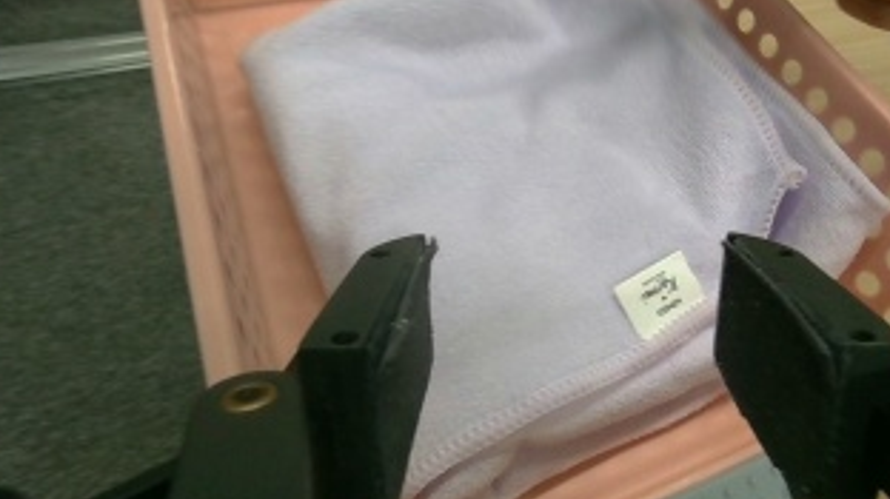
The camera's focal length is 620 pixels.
Operator: What's the grasp width for the small white label at 660,289? I need it in cm.
Robot: 2.0 centimeters.
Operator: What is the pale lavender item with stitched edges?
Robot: It is a folded piece of cloth.
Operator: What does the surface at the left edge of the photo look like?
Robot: Dark, greenish-grey and carpet-like
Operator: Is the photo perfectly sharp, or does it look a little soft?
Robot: The photo looks a little soft and blurry.
